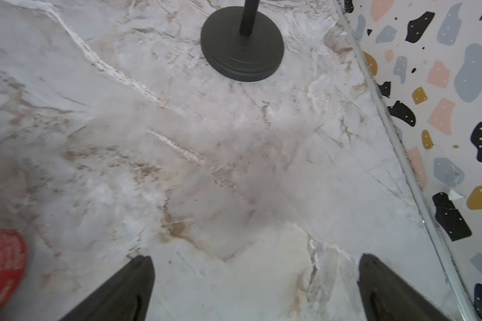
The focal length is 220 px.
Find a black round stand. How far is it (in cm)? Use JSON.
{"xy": [242, 44], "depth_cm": 27.4}
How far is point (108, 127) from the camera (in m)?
0.220
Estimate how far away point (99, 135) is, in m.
0.215
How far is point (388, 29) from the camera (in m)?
0.348
